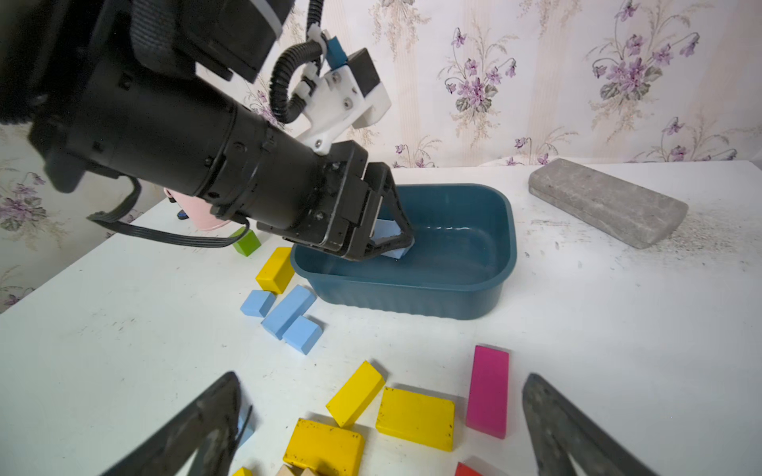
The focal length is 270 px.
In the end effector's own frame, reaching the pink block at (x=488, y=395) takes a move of 3.3 in right, 4.7 in down and 3.1 in forward.
